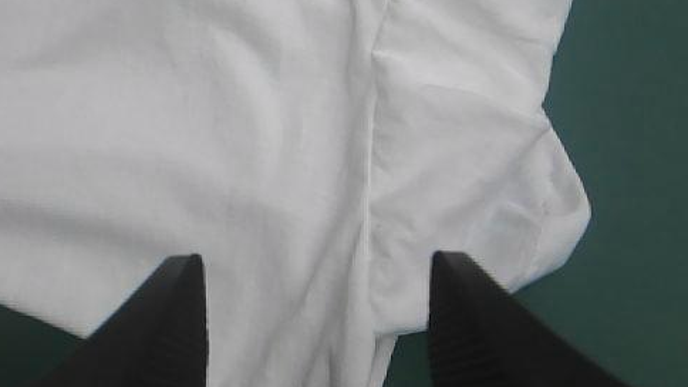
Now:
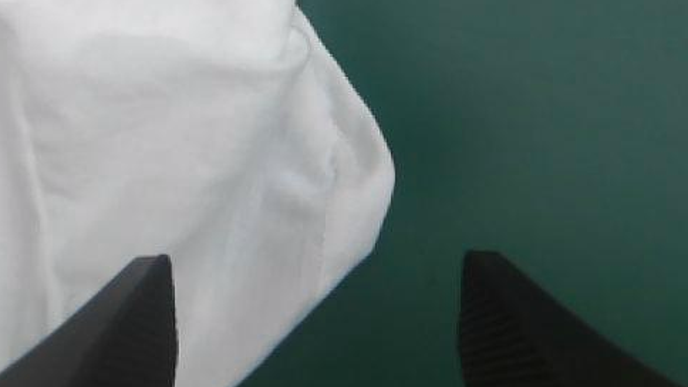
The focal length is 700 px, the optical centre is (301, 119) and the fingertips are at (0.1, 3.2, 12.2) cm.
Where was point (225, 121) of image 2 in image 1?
[495, 146]
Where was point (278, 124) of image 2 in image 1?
[514, 170]
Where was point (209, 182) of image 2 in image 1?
[478, 180]
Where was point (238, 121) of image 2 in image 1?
[503, 148]
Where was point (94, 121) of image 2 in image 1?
[419, 128]
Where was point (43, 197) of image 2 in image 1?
[371, 166]
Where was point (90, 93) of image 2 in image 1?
[422, 111]
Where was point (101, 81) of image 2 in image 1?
[430, 106]
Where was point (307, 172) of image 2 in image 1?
[527, 205]
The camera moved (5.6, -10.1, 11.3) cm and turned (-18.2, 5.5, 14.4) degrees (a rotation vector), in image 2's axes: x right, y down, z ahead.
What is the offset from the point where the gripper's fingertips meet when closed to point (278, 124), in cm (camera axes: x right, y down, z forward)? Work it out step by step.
Same point in image 1: (514, 170)
Lens distortion: small
Without the rotation = (514, 170) rotated by (18.2, -5.5, -14.4) degrees = (427, -100)
Disparity in y = -100 - 124 = -224 px
Pixels from centre = -100 - 119 = -219 px
Depth = (focal length * move down - pixels from centre * move ahead) / disparity = (700 * (-10.1) - (-219) * 11.3) / (-224) = (-7070 - (-2474.7)) / (-224) = -4595.3 / (-224) = 20.5 cm
Right of the camera = (x - centre x) * depth / focal length = (278 - 301) * 20.5 / 700 = -0.7 cm
Down from the camera = (y - centre y) * depth / focal length = (124 - 119) * 20.5 / 700 = 0.1 cm
Offset = (right, down, depth) - fingertips = (-0.7, 0.1, 20.5) - (0.1, 3.2, 12.2) = (-0.8, -3.1, 8.3) cm
Between the fingers? no
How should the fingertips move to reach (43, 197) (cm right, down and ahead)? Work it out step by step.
Same point in image 1: (371, 166)
Lens distortion: small
Without the rotation = (371, 166) rotated by (18.2, -5.5, -14.4) degrees = (286, -69)
Disparity in y = -69 - 197 = -266 px
Pixels from centre = -69 - 119 = -188 px
Depth = (focal length * move down - pixels from centre * move ahead) / disparity = (700 * (-10.1) - (-188) * 11.3) / (-266) = (-7070 - (-2124.4)) / (-266) = -4945.6 / (-266) = 18.6 cm
Right of the camera = (x - centre x) * depth / focal length = (43 - 301) * 18.6 / 700 = -6.9 cm
Down from the camera = (y - centre y) * depth / focal length = (197 - 119) * 18.6 / 700 = 2.1 cm
Offset = (right, down, depth) - fingertips = (-6.9, 2.1, 18.6) - (0.1, 3.2, 12.2) = (-7.0, -1.1, 6.4) cm
Between the fingers? no
